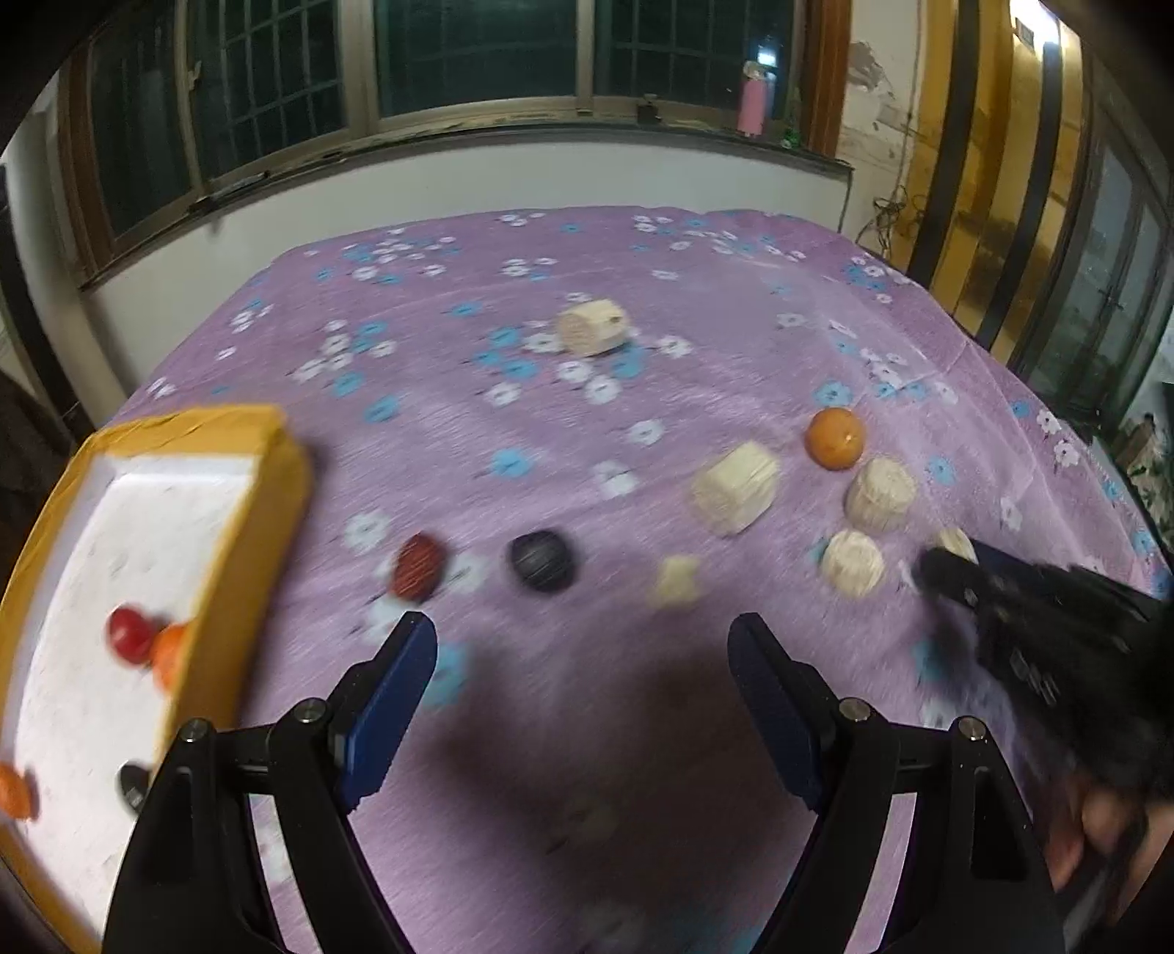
Hey, how would you shift the purple flowered cloth at x=580, y=789 so it ends up where the dark fruit at x=540, y=558 is? Use the camera's left/right, up/down and forward/back. Use centimetres.

1.4 cm to the left, 6.8 cm up and 3.8 cm forward.

Going by the photo, to move the purple flowered cloth at x=580, y=789 to where the yellow tray at x=230, y=465 is, would you go right or left?

Left.

Judging by depth from the camera, is the purple flowered cloth at x=580, y=789 farther or closer than the yellow tray at x=230, y=465?

Closer.

is the purple flowered cloth at x=580, y=789 down or up from the yellow tray at x=230, y=465 in the frame

Down.

